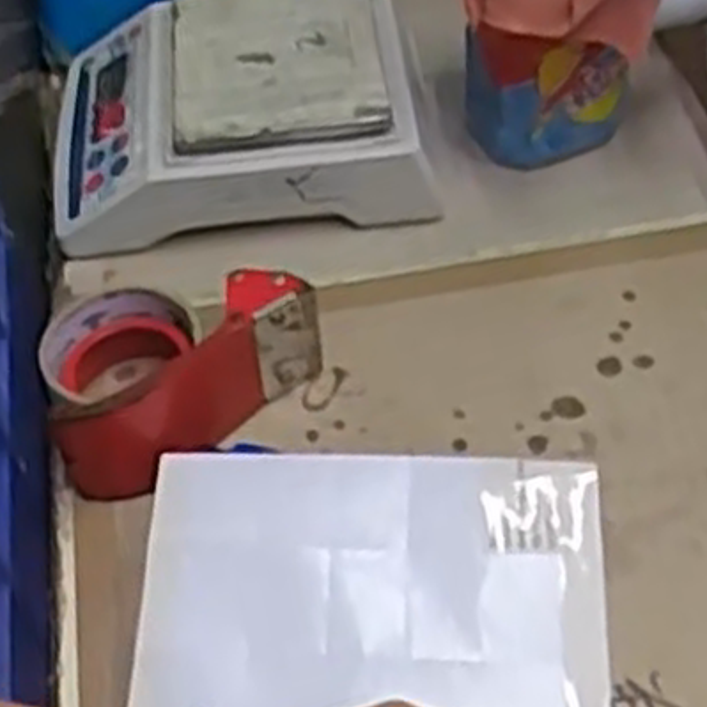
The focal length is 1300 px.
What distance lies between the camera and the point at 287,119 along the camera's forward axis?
734 millimetres

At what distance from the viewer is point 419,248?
77.3cm

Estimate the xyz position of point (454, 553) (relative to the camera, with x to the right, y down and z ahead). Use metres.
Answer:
(0.046, 0.091, 0.603)

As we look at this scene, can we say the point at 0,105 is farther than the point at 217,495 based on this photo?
Yes

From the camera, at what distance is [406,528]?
2.004ft

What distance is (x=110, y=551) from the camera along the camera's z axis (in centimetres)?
64.8

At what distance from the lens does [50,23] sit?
879 mm

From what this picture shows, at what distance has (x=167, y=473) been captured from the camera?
25.42 inches

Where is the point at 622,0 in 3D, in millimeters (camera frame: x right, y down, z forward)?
(144, -188, 688)

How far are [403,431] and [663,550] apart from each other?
0.14m

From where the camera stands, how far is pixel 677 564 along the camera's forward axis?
0.63 meters

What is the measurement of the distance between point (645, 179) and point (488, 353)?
17.6 centimetres

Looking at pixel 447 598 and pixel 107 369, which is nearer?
pixel 447 598

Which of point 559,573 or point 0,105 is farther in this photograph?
point 0,105

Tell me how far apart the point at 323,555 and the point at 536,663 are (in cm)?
10.6

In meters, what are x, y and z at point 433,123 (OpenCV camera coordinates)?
(0.052, -0.149, 0.835)

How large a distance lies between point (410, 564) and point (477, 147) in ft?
1.05

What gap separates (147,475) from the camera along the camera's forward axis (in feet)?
2.17

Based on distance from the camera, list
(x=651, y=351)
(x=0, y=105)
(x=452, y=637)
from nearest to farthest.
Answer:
(x=452, y=637) < (x=651, y=351) < (x=0, y=105)

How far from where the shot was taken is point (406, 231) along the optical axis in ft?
2.55

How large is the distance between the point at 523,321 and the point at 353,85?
16.8cm

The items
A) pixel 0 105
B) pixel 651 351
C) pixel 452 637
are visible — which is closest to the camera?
pixel 452 637

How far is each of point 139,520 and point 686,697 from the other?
0.894ft
